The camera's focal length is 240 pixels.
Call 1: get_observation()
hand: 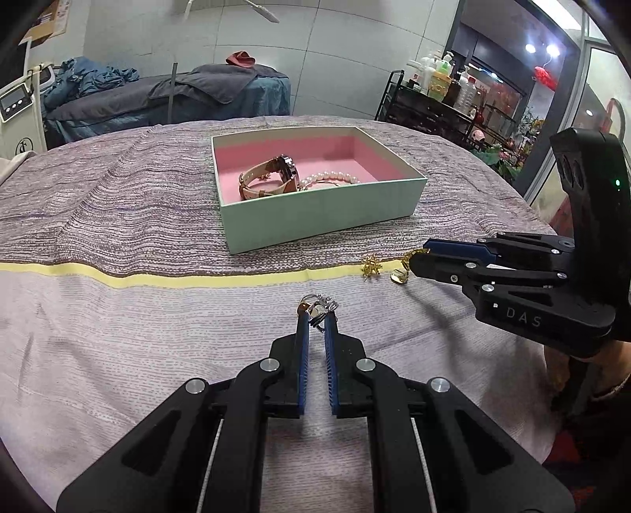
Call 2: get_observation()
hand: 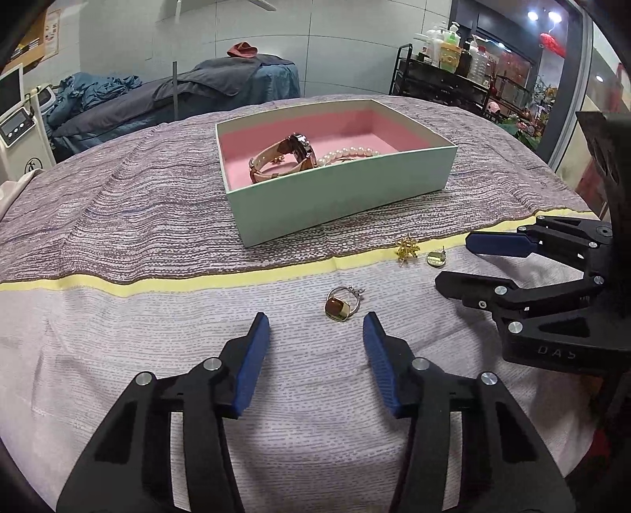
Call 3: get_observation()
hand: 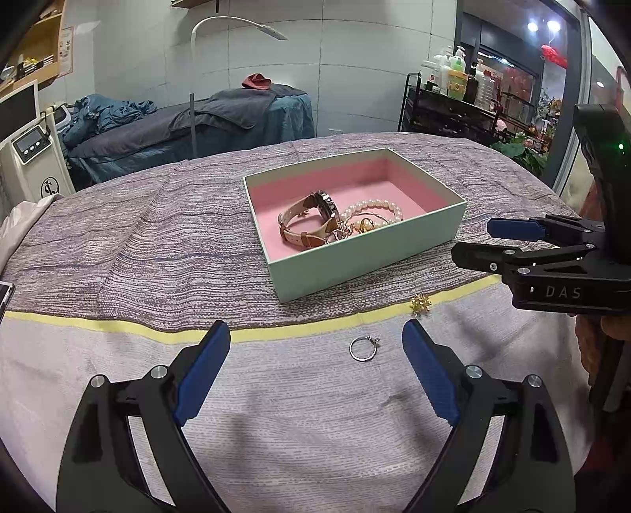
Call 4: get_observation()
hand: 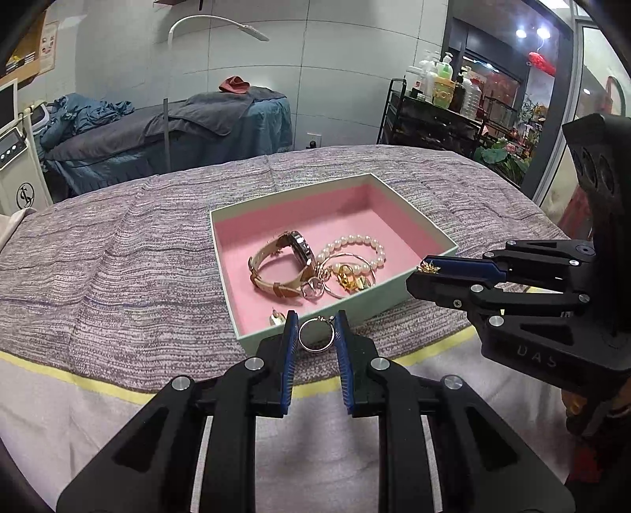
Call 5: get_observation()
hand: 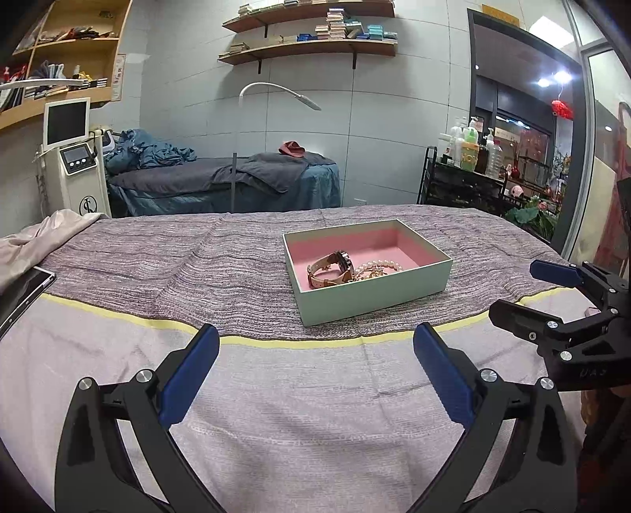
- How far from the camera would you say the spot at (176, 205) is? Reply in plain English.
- About 108.0 centimetres.
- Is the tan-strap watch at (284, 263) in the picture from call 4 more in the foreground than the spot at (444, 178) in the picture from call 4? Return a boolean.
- true
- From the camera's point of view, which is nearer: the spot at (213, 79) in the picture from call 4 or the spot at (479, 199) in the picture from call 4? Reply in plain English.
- The spot at (479, 199) in the picture from call 4 is closest.
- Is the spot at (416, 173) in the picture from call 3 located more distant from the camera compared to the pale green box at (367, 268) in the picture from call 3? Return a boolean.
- true
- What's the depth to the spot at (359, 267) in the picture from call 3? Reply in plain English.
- About 19.9 centimetres.
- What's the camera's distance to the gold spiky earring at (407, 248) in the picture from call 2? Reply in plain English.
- The gold spiky earring at (407, 248) in the picture from call 2 sits about 16.0 centimetres away.
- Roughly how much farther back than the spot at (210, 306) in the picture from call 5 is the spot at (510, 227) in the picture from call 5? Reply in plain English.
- The spot at (510, 227) in the picture from call 5 is farther by 22.2 centimetres.
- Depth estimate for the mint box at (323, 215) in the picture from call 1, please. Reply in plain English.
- I'd say 19.8 centimetres.
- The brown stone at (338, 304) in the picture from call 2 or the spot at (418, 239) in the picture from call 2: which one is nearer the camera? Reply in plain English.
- Going with the brown stone at (338, 304) in the picture from call 2.
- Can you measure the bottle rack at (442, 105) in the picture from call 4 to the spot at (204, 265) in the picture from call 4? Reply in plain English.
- Roughly 92.3 centimetres.
